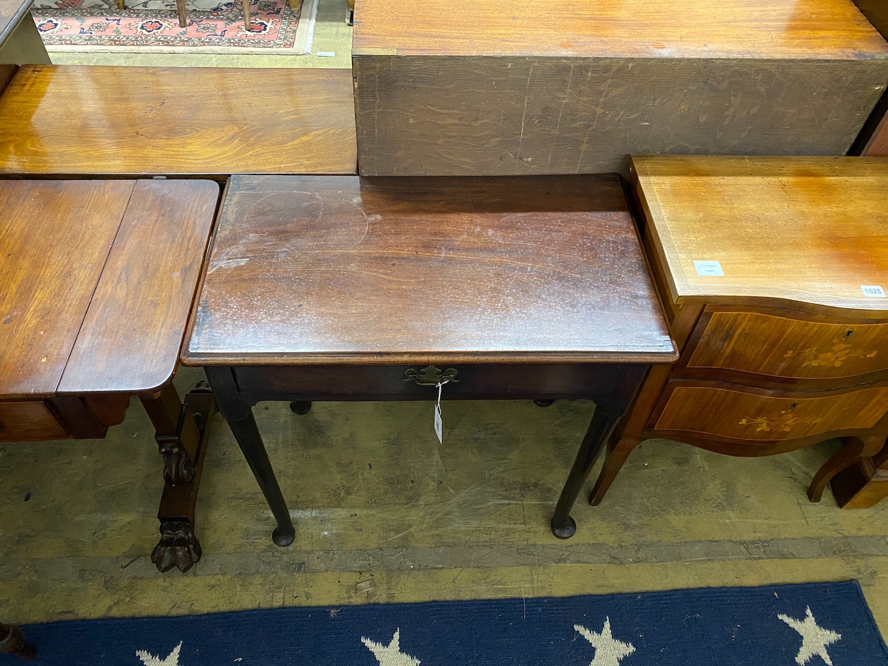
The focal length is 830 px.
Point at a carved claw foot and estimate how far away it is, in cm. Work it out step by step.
Position in the image: (176, 547)
Opposite edges: (162, 573), (186, 522)
Size in pixels = sqrt((186 - 162)**2 + (573 - 522)**2) = 56 px
True size ~ 11.4 cm
Depth = focal length * true size / size in pixels = 830 * 11.4 / 56 = 169.0 cm
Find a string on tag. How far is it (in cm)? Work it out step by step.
Position in the image: (438, 414)
Opposite edges: (438, 442), (441, 382)
Size in pixels = sqrt((441 - 438)**2 + (442 - 382)**2) = 60 px
True size ~ 10.0 cm
Depth = focal length * true size / size in pixels = 830 * 10.0 / 60 = 138.3 cm
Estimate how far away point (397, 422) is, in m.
1.961
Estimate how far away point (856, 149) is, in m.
1.472
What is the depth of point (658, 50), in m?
1.331
